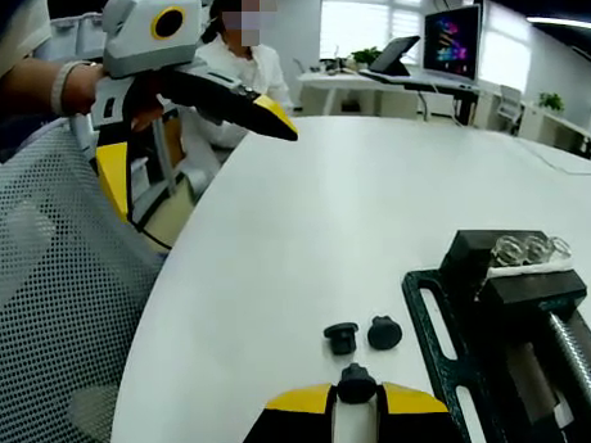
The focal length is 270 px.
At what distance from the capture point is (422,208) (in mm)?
244

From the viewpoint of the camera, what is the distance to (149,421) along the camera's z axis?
0.10 m

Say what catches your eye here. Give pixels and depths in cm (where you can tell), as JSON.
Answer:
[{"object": "vise", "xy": [513, 355], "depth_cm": 8.7}, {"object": "grey mesh chair", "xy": [18, 355]}]

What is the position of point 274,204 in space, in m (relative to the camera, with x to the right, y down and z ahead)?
(-0.021, -0.016, 0.265)

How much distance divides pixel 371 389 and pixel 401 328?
4.7 centimetres

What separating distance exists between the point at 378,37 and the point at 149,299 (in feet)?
14.90

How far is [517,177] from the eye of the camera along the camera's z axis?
0.32 metres

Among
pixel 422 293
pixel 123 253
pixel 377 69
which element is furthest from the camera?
pixel 377 69

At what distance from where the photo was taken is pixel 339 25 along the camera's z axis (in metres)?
3.41

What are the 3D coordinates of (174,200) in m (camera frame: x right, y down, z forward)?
(-0.919, -0.172, 1.911)

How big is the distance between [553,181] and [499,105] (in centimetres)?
426.7

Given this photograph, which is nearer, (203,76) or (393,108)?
(203,76)

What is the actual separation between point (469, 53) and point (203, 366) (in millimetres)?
824

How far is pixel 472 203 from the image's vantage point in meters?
0.25

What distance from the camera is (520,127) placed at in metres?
2.72

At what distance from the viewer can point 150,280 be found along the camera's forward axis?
20.5cm

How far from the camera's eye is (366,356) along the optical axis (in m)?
0.13
